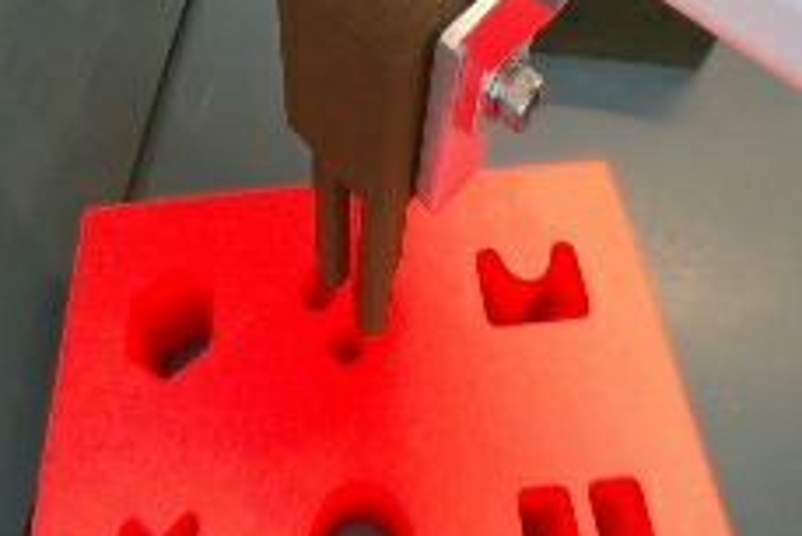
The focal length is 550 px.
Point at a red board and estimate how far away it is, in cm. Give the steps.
Position in the image: (534, 457)
Edges: (54, 415), (691, 415)
Size in pixels = 691 - 54 = 637 px
Actual size: about 22.9 cm
Distance = focal length * actual size / size in pixels = 550 * 22.9 / 637 = 19.8 cm
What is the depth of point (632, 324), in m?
0.210
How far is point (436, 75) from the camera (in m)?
0.113
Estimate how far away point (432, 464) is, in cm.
18.8
